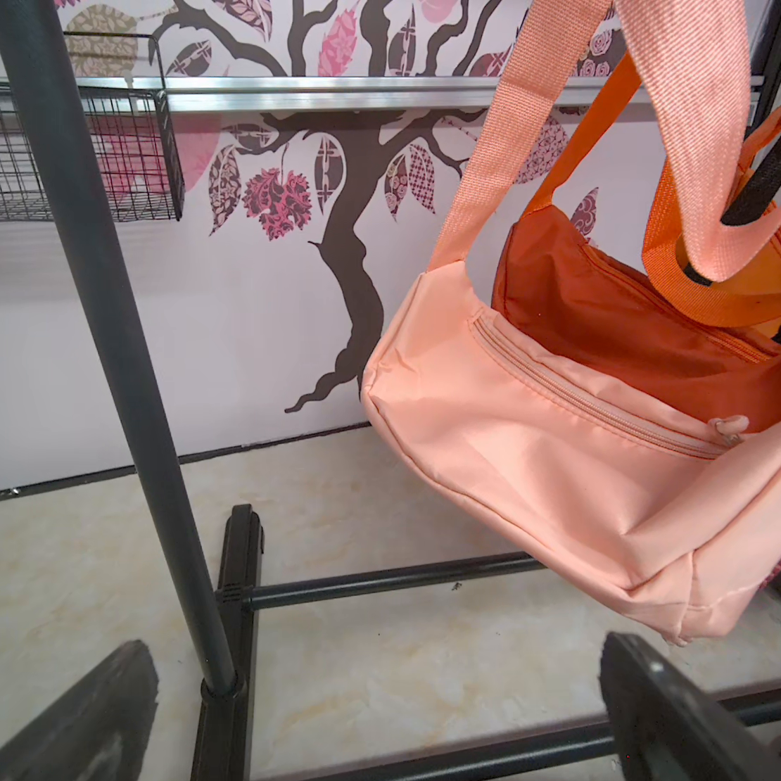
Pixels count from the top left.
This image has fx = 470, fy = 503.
toward the strap at (528,78), the camera-relative depth direction for the rack post at (26,25): farther
Increasing the gripper's distance from the strap at (528,78) requires a lateral move to the left.
For the rack post at (26,25) to line up with the gripper, a person would need to move it in this view to the right.
